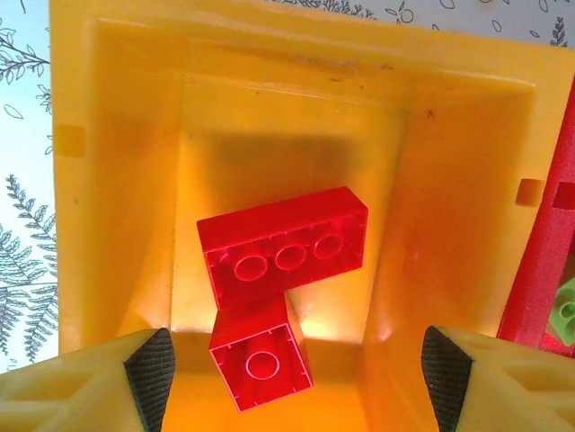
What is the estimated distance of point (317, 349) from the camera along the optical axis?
0.592 ft

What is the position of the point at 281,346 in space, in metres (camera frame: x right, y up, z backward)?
(-0.003, -0.050, -0.134)

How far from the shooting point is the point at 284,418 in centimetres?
16.9

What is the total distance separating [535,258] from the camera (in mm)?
93

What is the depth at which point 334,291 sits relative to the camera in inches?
6.81

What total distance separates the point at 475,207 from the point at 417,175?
41 mm

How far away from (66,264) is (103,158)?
0.027m

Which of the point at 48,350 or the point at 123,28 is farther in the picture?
the point at 48,350

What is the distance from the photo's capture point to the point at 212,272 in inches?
4.88

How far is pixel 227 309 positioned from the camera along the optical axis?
0.144 metres

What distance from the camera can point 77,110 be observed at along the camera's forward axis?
75 mm

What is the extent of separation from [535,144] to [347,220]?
0.065 metres

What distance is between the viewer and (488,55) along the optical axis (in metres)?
0.079

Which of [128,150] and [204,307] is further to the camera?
[204,307]

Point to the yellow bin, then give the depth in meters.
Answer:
[108,180], 0.085 meters

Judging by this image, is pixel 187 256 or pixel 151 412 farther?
pixel 187 256

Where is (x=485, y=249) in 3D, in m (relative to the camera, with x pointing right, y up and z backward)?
(0.053, -0.009, -0.095)

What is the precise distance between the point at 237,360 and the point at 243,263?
40 millimetres
